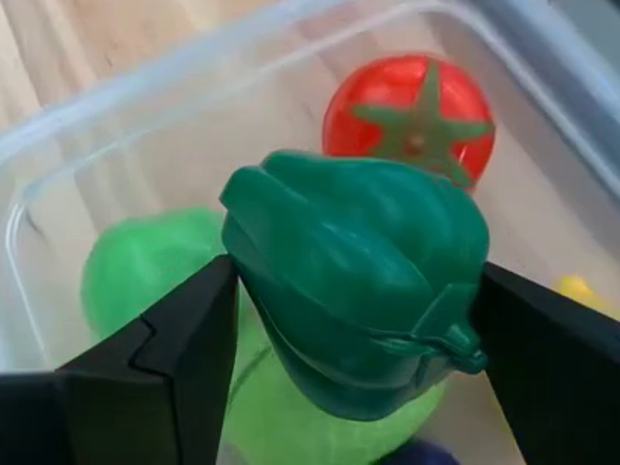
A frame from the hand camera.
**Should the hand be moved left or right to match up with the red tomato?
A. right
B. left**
A.

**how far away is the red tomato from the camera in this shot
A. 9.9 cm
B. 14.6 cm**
B.

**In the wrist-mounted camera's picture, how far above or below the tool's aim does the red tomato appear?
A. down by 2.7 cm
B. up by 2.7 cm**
B.

